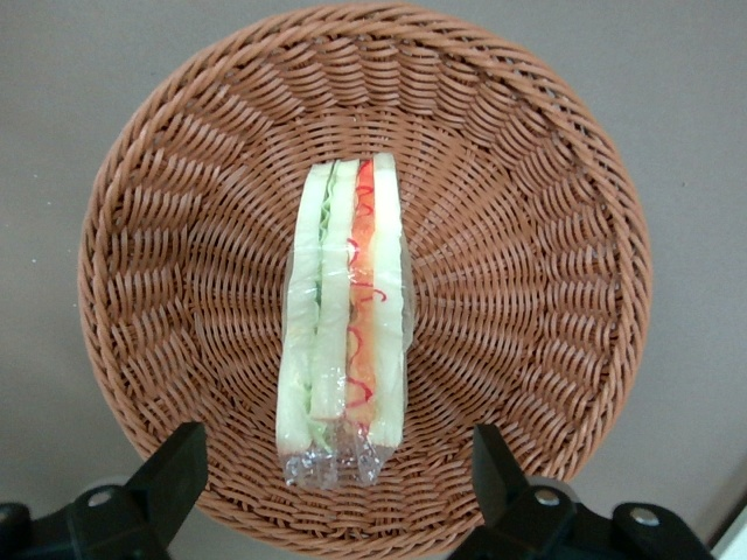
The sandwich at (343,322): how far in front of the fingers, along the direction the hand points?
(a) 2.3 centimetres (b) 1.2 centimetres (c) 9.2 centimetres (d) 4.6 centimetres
a

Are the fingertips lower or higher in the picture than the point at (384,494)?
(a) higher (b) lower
a

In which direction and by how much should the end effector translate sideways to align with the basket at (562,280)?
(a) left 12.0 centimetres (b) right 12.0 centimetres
b

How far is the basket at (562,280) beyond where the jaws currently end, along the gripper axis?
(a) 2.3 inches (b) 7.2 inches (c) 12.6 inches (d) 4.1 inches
d

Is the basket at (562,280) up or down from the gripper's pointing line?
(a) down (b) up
b

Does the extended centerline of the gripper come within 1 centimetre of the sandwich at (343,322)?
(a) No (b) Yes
a

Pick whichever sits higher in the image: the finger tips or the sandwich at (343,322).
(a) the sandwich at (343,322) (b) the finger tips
a

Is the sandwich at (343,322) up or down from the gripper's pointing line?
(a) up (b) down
a

